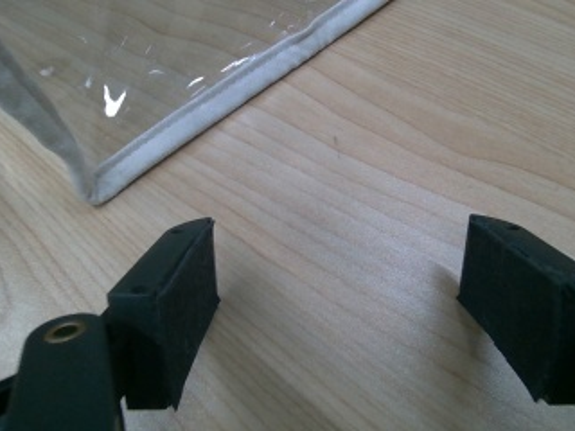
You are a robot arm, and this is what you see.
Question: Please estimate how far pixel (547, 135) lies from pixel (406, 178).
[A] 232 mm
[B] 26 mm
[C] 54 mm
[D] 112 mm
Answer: C

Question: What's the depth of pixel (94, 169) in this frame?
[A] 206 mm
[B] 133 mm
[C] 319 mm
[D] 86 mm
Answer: B

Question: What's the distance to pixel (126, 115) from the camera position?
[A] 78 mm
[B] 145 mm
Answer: B

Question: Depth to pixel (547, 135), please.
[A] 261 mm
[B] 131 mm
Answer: B

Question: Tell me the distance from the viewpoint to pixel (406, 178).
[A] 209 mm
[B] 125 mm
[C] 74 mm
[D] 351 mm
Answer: B

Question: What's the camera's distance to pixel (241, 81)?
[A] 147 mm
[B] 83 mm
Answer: A

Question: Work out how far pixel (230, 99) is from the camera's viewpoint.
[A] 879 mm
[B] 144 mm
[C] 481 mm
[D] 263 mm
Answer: B

